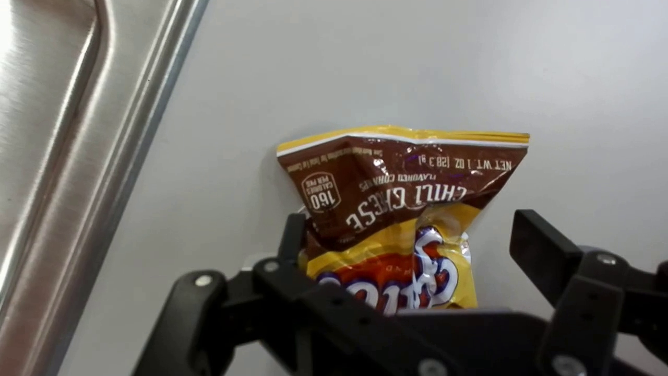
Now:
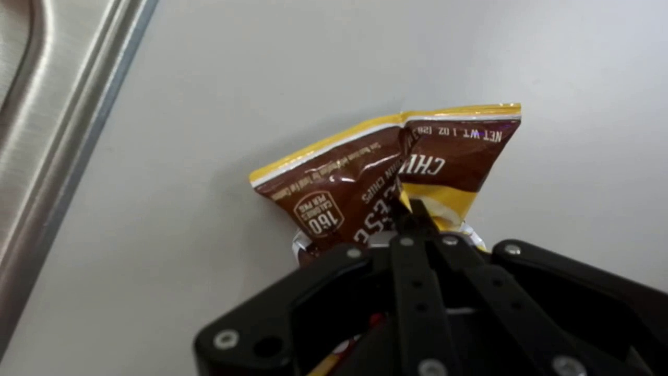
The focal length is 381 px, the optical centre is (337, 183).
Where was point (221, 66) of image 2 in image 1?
[260, 65]
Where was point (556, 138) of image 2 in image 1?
[563, 123]
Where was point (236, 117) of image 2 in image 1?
[273, 110]
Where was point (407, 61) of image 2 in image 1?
[424, 56]
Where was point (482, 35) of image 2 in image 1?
[494, 29]
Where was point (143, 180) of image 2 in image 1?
[194, 167]
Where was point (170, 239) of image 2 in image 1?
[217, 218]
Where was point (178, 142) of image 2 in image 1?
[223, 133]
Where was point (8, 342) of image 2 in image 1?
[84, 306]
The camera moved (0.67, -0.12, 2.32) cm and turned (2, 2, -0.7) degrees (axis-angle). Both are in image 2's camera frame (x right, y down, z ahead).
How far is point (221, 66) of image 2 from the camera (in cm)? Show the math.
In image 1: (260, 65)
Lens distortion: small
With the camera's turn undone = (260, 65) rotated by (-2, -2, 0.7) degrees = (248, 78)
Parallax in x = 248 − 221 = 27 px
Pixels from centre = 248 − 337 = -89 px
Depth = (focal length × move right − pixels from centre × move ahead) / parallax = (381 × 0.67 − (-89) × 2.32) / 27 = (255.27 − (-206.48)) / 27 = 461.75 / 27 = 17.1 cm
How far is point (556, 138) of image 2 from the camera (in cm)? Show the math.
In image 1: (563, 123)
Lens distortion: small
With the camera's turn undone = (563, 123) rotated by (-2, -2, 0.7) degrees = (545, 140)
Parallax in x = 545 − 556 = -11 px
Pixels from centre = 545 − 337 = 208 px
Depth = (focal length × move right − pixels from centre × move ahead) / parallax = (381 × 0.67 − 208 × 2.32) / (-11) = (255.27 − 482.56) / (-11) = -227.29 / (-11) = 20.7 cm
